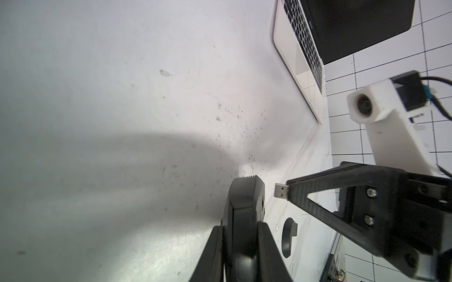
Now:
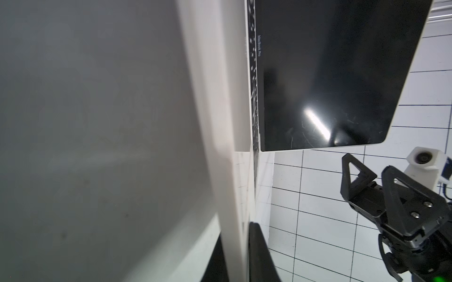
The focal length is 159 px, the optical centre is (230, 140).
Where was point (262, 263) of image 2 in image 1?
on the gripper
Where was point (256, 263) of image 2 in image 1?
on the gripper
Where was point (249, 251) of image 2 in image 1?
on the gripper
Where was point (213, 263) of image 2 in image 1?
on the gripper
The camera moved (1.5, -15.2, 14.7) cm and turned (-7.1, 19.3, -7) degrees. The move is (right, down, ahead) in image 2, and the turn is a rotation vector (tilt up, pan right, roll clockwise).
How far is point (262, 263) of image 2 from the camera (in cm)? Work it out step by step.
Same point in image 1: it moves with the camera, so can't triangulate
Depth by eye ≈ 6.4 cm
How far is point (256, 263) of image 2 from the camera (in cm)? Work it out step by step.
Same point in image 1: it moves with the camera, so can't triangulate
Depth by eye ≈ 6.4 cm
